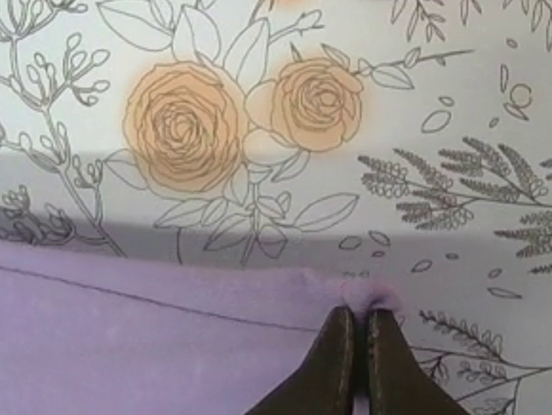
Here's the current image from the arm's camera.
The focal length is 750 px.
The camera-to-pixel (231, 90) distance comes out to 21.9 cm.
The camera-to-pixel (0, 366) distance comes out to 25.4 cm.
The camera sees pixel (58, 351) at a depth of 24.6 cm.
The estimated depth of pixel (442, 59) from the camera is 19.7 cm.
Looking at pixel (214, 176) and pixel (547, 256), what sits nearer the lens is pixel (547, 256).
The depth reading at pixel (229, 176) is 22.2 cm.
